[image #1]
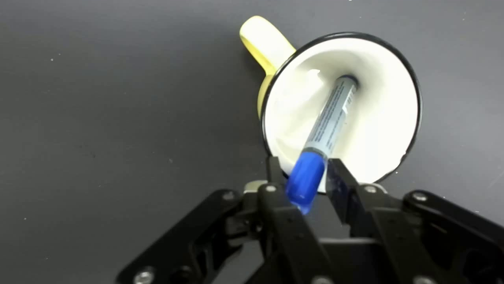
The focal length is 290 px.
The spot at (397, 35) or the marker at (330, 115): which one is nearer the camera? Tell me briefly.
The marker at (330, 115), by the look of it.
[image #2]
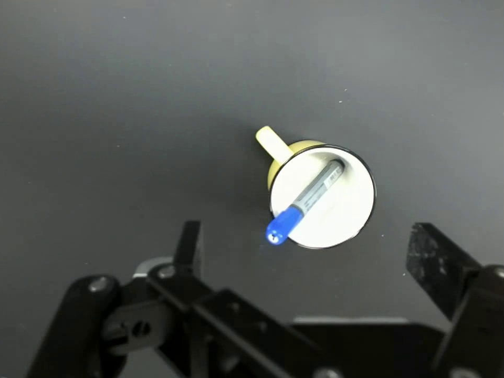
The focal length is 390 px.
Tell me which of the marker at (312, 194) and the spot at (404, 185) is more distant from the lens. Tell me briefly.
The spot at (404, 185) is the farther one.
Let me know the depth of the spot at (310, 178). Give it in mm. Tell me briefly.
Maybe 399 mm.
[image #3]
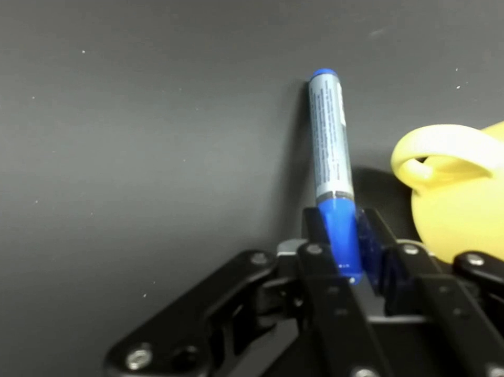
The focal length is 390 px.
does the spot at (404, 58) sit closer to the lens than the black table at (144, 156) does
No
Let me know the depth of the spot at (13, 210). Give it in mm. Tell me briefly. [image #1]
Its depth is about 262 mm.
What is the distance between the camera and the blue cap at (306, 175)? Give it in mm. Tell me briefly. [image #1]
About 161 mm from the camera.
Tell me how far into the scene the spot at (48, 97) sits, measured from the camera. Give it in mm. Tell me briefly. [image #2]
About 402 mm from the camera.
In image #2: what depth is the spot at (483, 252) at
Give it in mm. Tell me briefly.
Its depth is about 455 mm.
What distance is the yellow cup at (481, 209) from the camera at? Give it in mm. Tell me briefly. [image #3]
188 mm or so.
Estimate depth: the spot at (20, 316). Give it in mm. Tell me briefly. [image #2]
I'd estimate 461 mm.
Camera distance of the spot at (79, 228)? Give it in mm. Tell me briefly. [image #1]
It's roughly 271 mm from the lens.
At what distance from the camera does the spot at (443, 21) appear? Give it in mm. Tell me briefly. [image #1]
243 mm, roughly.
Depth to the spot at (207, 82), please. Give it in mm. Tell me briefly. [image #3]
Roughly 222 mm.
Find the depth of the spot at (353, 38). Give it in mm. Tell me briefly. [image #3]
Close to 248 mm.
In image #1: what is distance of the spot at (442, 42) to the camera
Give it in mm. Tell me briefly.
Maybe 247 mm.
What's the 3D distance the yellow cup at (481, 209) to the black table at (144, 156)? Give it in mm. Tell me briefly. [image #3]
About 176 mm.
